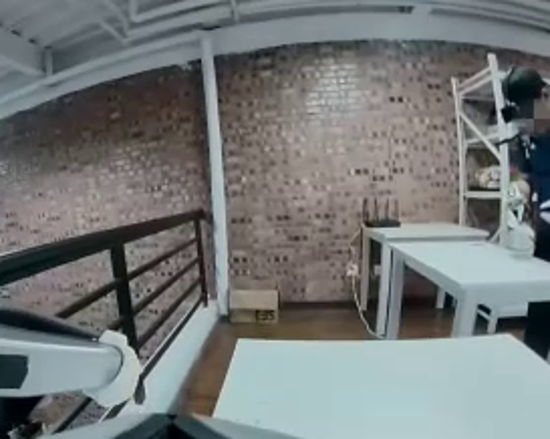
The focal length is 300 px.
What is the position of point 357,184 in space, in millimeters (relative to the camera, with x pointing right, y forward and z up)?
(717, 2777, 307)

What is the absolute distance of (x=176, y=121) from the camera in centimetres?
268.7

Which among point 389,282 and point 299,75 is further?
point 299,75

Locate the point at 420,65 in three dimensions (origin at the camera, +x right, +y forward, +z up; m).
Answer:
(1.347, 2.731, 1.373)

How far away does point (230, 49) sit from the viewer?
260.1 centimetres

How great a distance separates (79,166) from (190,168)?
119.4cm

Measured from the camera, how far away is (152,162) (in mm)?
2707

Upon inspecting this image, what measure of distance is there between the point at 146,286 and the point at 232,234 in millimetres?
966

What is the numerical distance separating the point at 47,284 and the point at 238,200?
2.301m

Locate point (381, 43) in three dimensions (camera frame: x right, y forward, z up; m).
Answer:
(1.013, 2.711, 1.561)

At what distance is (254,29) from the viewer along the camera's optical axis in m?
2.606

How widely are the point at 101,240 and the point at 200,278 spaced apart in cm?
154.3

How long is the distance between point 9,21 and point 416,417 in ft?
11.990

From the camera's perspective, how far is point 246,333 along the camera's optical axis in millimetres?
2323

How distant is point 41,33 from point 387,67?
3.272 meters

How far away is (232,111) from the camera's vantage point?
269.0 cm

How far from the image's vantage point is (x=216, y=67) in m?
2.652

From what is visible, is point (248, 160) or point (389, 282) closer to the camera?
point (389, 282)

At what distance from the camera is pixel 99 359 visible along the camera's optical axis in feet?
0.464

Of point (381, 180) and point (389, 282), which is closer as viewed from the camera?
point (389, 282)

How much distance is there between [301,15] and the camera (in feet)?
8.714
